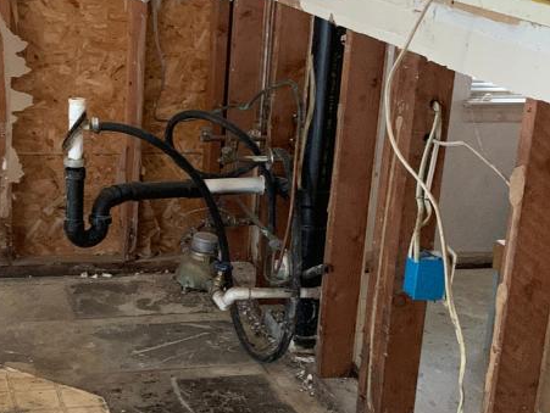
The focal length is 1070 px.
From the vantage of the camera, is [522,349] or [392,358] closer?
[522,349]

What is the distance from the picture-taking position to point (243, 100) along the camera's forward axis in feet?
13.4

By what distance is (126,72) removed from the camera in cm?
408

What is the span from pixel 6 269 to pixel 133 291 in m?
0.51

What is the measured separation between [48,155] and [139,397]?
1276 millimetres

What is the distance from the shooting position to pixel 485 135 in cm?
440

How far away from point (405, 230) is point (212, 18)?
1632mm

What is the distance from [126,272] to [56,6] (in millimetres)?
1064

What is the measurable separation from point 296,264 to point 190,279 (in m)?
0.75

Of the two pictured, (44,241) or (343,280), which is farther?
(44,241)

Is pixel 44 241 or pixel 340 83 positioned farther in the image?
pixel 44 241

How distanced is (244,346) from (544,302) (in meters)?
1.37

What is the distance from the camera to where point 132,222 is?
166 inches

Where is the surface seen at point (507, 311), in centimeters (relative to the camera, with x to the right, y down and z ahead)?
(49, 22, 232)

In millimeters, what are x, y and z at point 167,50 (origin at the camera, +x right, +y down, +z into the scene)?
(-413, -598, 4121)

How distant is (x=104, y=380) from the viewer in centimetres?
327

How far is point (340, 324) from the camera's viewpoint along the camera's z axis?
11.0ft

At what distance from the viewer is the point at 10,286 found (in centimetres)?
398

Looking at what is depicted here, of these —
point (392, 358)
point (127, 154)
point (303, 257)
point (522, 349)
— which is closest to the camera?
point (522, 349)

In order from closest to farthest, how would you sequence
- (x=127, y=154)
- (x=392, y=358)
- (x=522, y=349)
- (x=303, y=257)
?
(x=522, y=349) < (x=392, y=358) < (x=303, y=257) < (x=127, y=154)

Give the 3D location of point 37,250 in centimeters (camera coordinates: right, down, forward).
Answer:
(-95, 17, 420)

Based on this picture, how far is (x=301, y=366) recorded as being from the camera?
11.5 ft

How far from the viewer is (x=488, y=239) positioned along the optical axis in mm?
4535
